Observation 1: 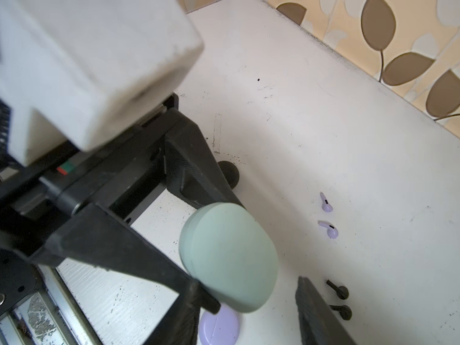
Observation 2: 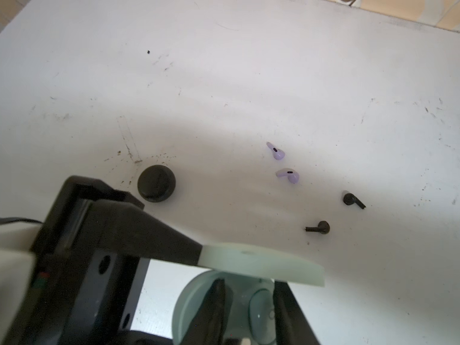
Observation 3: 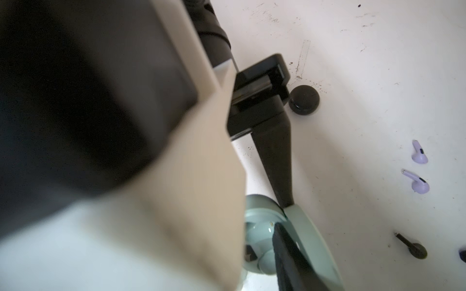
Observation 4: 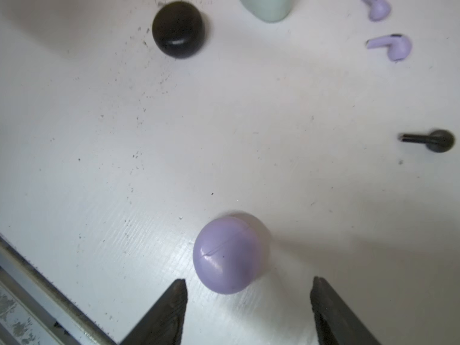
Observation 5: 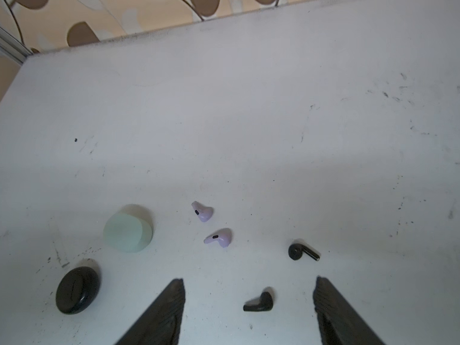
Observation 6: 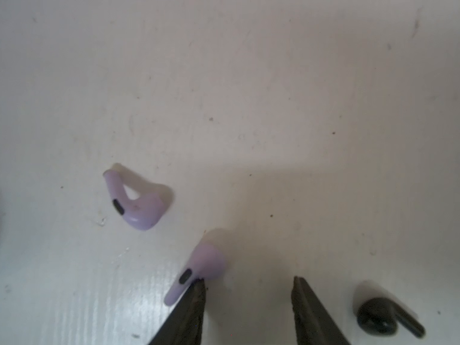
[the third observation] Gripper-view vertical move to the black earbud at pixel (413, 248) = Down.
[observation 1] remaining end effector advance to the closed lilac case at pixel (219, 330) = 7.3cm.
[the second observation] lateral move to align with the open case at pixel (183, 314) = 2.8cm left.
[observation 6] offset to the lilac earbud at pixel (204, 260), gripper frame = 2.1cm left, 0.7cm up and 0.9cm forward.
